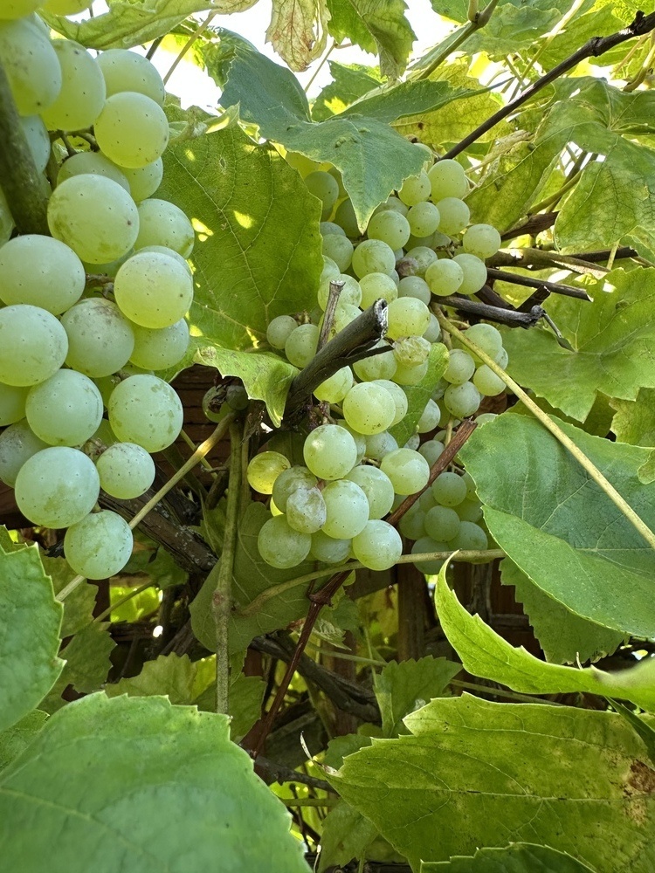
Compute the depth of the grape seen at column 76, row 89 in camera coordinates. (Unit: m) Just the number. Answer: 0.193
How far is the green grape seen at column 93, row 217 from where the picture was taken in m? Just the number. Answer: 0.189
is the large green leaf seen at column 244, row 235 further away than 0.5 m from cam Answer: nope
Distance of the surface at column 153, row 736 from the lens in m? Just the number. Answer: 0.178
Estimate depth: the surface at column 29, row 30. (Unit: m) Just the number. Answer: 0.182
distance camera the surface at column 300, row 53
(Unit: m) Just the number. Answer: 0.339
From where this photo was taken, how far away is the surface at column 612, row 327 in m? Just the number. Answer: 0.311
